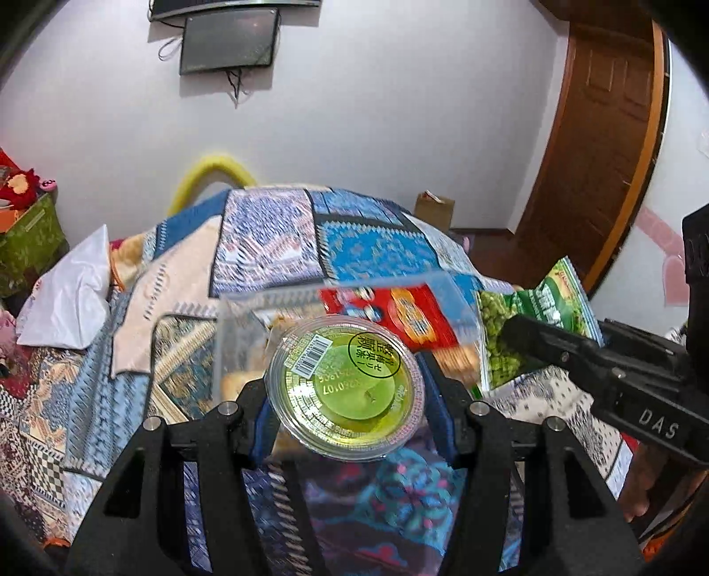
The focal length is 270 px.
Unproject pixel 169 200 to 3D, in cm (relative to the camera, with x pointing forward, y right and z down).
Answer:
(106.3, -90.7, -41.8)

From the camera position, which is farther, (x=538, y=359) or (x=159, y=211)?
(x=159, y=211)

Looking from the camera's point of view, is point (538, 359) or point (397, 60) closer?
point (538, 359)

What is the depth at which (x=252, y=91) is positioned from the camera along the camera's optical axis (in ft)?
2.951

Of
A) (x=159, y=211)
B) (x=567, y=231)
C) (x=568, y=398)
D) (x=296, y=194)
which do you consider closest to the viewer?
(x=568, y=398)

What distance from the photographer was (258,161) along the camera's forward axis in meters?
1.131

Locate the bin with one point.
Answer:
(239, 336)

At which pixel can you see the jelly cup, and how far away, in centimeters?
(343, 383), 9.5 centimeters

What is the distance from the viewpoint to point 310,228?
463 millimetres

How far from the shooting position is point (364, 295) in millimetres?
264

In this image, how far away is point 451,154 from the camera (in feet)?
4.700

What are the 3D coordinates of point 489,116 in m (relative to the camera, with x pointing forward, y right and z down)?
(1.308, 0.839, -1.062)

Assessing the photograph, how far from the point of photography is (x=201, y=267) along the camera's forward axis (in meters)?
0.356

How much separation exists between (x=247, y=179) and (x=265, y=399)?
4.241 ft

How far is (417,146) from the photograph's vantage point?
4.409 feet

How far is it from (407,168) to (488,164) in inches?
25.41

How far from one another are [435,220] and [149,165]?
4.742 feet

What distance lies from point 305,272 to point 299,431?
319mm

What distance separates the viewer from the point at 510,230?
6.640 ft
